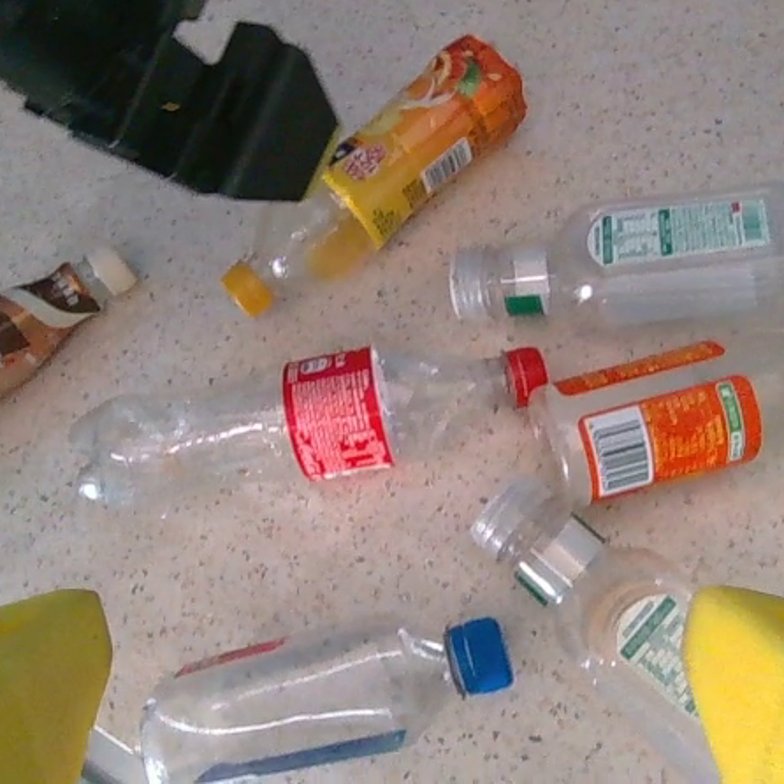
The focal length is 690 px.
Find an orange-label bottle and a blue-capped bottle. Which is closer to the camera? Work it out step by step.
Orange-label bottle: pixel (464, 102), depth ≈ 37.7 cm
Blue-capped bottle: pixel (320, 696), depth ≈ 28.8 cm
Compare the depths: 28.8 < 37.7
Closer to the camera: blue-capped bottle
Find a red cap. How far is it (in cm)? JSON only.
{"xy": [528, 375], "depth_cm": 33.6}
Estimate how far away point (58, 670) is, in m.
0.081
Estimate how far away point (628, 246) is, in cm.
32.1
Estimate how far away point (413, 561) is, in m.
0.350
